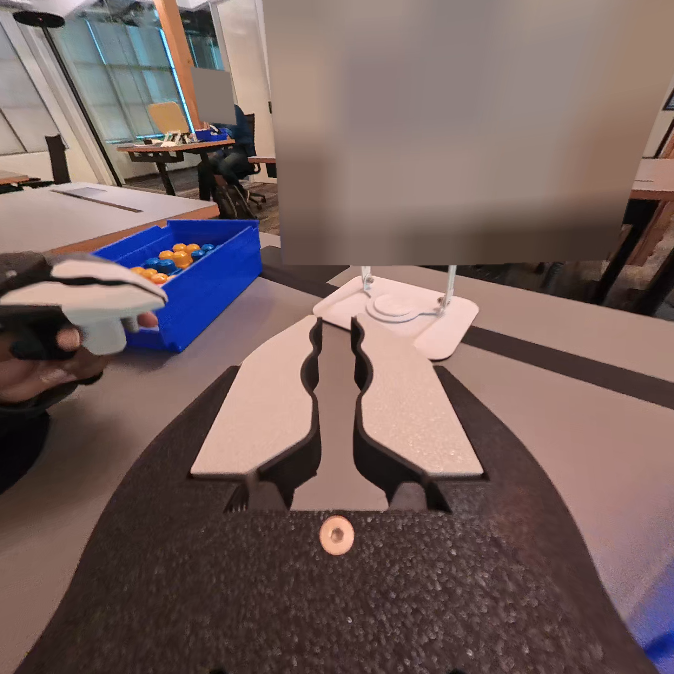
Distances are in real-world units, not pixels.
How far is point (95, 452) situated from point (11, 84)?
7.356 m

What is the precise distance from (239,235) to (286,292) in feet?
0.409

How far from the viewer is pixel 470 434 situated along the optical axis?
0.237ft

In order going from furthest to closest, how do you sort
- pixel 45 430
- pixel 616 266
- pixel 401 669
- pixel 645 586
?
pixel 616 266, pixel 45 430, pixel 645 586, pixel 401 669

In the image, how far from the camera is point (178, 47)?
336.9cm

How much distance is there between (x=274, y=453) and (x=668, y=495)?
0.330 meters

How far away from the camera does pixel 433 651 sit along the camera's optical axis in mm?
38

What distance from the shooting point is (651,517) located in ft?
0.692

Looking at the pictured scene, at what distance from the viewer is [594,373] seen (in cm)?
32.4

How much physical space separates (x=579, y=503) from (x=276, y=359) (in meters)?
0.273

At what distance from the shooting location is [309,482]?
0.810 feet

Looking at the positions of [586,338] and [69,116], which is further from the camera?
[69,116]

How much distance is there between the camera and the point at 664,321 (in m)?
0.388

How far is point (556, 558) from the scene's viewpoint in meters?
0.050

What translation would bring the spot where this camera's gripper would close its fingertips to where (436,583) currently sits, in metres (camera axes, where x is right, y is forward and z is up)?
(0.015, -0.100, -0.047)

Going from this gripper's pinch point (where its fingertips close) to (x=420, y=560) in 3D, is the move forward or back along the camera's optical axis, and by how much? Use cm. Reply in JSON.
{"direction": "back", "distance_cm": 9.8}

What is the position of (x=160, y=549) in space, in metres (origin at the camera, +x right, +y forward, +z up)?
(-0.032, 0.051, -0.038)

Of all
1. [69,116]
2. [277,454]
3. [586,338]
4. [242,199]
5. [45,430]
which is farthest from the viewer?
[69,116]

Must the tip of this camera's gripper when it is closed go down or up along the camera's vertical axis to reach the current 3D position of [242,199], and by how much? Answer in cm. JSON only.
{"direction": "up", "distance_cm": 156.7}

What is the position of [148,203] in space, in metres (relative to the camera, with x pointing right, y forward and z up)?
(-0.625, 0.938, 0.444)

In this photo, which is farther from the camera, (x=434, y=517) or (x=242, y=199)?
(x=242, y=199)

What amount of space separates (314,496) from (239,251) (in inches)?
16.23

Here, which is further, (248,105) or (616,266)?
(248,105)

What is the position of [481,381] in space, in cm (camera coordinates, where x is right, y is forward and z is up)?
(16.6, 32.4, -5.1)

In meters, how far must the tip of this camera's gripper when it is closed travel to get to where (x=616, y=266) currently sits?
1.969

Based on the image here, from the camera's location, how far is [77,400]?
13.46 inches

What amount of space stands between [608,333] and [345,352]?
35.0 cm
